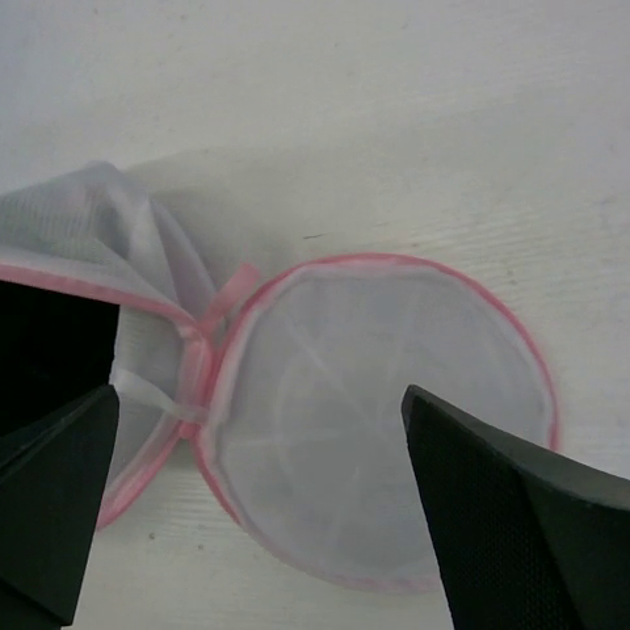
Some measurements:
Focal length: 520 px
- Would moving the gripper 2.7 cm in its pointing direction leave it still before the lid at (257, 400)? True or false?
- true
